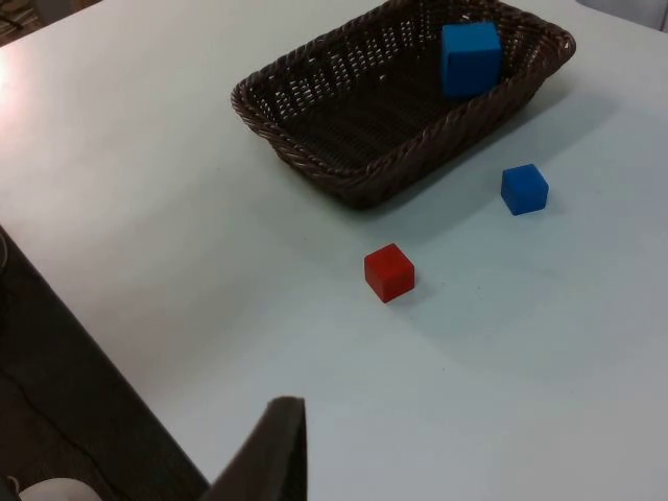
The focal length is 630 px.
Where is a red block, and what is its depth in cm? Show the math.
Pixel: (389, 272)
Endpoints: (378, 250), (401, 295)
Apparent span = √((401 - 378)² + (295 - 250)²) = 51 px
True span ≈ 3.9 cm
Distance = focal length · true span / apparent span = 630 · 3.9 / 51 = 48.2 cm
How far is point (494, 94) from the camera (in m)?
0.56
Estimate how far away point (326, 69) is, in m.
0.64
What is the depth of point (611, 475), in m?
0.39
